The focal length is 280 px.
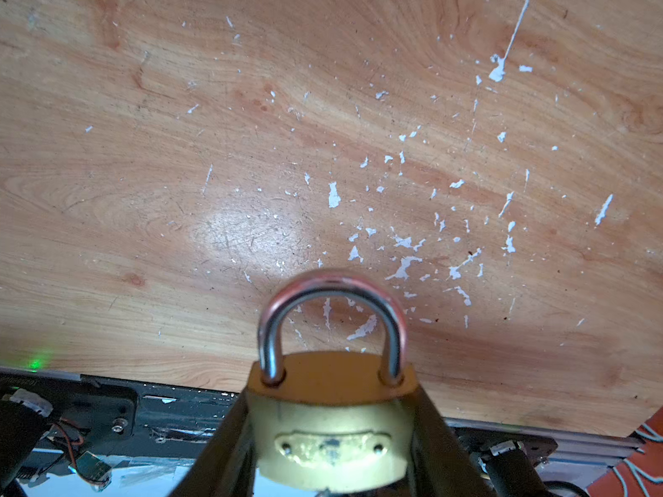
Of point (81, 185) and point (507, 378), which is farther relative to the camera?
point (507, 378)

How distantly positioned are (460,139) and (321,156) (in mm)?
107

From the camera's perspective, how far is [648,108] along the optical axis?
0.223m

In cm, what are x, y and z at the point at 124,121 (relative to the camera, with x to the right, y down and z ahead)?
(-13.4, -7.7, 17.8)

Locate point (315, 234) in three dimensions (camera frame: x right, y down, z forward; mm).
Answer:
(-13, -12, 235)

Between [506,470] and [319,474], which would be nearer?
[319,474]

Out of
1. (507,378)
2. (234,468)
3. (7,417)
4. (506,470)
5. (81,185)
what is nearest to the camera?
(234,468)

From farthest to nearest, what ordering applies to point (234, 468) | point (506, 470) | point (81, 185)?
point (506, 470)
point (81, 185)
point (234, 468)

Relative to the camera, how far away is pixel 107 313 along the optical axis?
0.243m

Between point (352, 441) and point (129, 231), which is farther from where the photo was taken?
point (129, 231)

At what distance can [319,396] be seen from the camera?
78mm

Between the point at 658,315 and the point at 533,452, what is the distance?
0.258m

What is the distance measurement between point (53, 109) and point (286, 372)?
0.214 m

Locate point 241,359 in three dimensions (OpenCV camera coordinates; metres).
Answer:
(-0.091, 0.105, 0.289)

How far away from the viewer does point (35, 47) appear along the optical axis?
0.508 ft

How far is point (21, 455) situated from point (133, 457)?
11.5 cm

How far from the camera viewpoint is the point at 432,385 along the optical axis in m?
0.354

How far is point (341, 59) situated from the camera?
0.585ft

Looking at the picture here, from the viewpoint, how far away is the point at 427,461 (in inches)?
2.86

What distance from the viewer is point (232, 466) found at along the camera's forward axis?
0.238 ft

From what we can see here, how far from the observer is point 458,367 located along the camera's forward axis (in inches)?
13.56

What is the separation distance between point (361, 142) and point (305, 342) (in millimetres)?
190

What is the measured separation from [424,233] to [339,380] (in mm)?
191
